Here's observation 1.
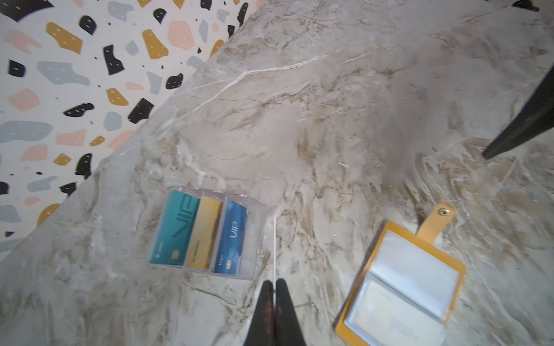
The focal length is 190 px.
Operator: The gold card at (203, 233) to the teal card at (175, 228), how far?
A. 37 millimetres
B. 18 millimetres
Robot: A. 37 millimetres
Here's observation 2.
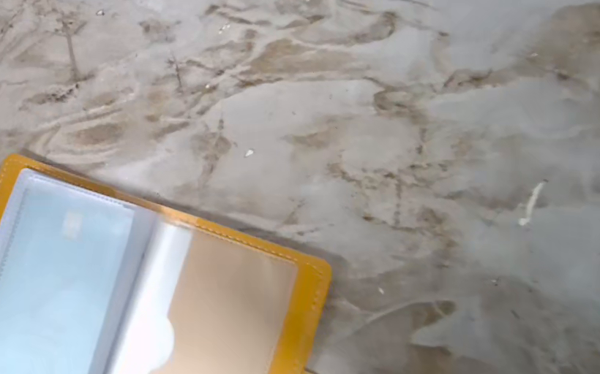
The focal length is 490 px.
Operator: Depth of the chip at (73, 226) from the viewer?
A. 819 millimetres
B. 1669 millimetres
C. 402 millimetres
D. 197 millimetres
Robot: D. 197 millimetres
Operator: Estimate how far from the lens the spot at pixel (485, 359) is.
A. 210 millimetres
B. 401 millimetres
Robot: A. 210 millimetres
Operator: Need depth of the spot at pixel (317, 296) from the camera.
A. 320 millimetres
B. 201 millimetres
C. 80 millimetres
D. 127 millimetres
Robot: B. 201 millimetres
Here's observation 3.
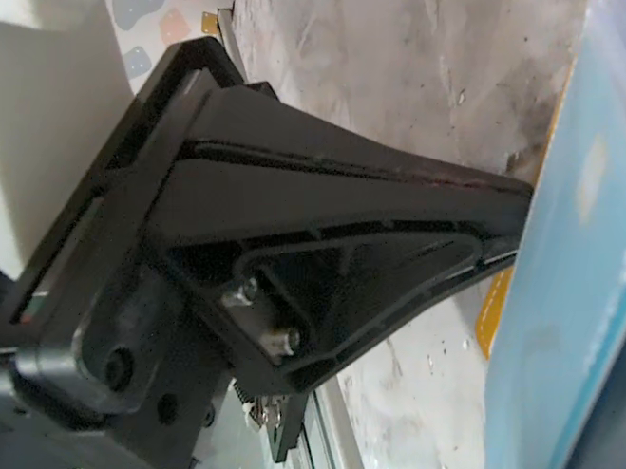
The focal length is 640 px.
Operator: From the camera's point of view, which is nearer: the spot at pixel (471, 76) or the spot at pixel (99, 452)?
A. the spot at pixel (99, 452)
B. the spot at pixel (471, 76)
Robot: A. the spot at pixel (99, 452)
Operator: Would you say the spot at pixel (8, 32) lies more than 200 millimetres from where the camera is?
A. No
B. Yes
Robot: A. No
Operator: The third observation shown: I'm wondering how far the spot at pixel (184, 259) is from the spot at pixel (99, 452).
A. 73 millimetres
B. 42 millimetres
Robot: B. 42 millimetres
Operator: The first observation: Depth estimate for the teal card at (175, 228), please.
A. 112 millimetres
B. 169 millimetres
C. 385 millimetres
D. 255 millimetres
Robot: D. 255 millimetres
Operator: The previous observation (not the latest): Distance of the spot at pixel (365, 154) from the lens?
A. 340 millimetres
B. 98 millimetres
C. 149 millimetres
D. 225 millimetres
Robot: D. 225 millimetres
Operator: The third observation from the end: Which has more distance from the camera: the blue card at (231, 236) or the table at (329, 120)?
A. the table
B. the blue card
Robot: A. the table
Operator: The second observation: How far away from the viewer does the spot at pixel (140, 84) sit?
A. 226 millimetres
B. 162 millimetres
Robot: A. 226 millimetres
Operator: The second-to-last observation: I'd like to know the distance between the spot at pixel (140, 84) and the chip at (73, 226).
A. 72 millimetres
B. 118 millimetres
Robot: A. 72 millimetres
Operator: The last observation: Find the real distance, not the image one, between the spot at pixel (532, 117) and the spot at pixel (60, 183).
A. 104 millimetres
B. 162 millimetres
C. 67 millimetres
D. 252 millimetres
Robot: A. 104 millimetres
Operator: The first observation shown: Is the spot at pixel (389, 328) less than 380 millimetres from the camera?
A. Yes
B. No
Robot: A. Yes
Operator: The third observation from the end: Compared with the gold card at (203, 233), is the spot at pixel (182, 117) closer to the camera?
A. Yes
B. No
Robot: B. No
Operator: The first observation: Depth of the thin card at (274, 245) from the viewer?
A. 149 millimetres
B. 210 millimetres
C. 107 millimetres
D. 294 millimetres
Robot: D. 294 millimetres
